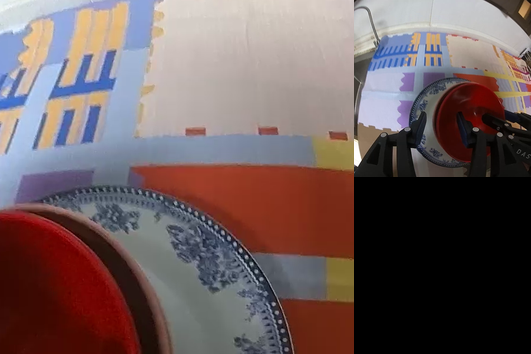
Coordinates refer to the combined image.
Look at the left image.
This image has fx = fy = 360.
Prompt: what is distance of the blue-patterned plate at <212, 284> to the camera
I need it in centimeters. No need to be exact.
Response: around 17 cm

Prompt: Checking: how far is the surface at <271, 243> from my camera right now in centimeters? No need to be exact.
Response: around 20 cm

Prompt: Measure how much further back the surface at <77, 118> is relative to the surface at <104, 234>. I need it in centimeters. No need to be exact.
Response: around 17 cm

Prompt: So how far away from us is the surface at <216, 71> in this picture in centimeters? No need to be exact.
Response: around 29 cm

